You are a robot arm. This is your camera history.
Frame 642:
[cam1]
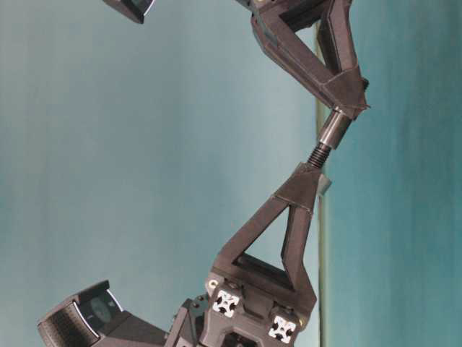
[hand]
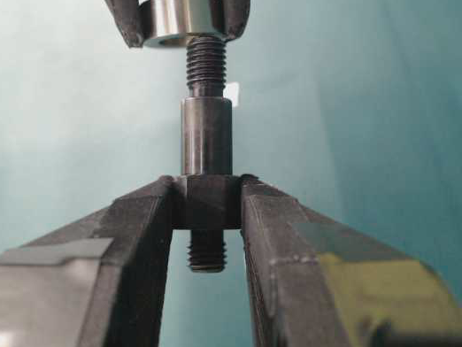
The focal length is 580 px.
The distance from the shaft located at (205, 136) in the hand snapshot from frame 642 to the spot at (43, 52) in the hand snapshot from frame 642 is 22.3 cm.
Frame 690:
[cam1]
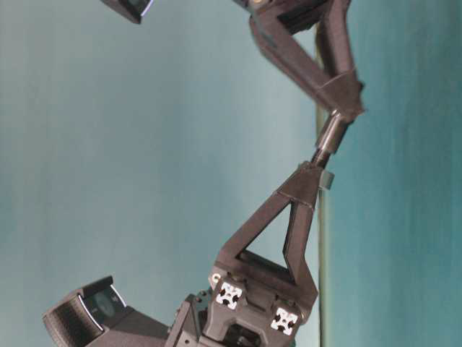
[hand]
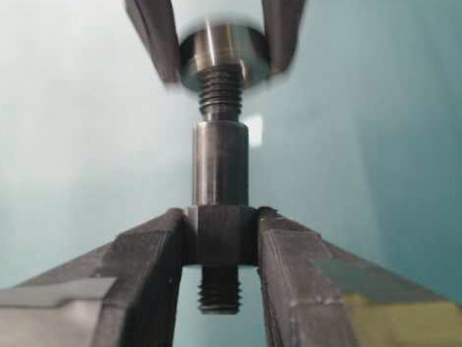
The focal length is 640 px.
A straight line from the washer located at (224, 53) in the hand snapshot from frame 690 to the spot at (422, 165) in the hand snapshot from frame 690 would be 15.5 cm long.
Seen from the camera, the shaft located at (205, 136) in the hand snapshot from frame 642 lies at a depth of 15.7 cm.
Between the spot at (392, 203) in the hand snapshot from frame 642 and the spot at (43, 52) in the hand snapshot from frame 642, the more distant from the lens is the spot at (43, 52) in the hand snapshot from frame 642.
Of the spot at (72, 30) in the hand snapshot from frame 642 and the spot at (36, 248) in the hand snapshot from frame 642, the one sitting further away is the spot at (72, 30) in the hand snapshot from frame 642.
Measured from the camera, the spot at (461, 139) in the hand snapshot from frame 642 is 27.4 cm away.
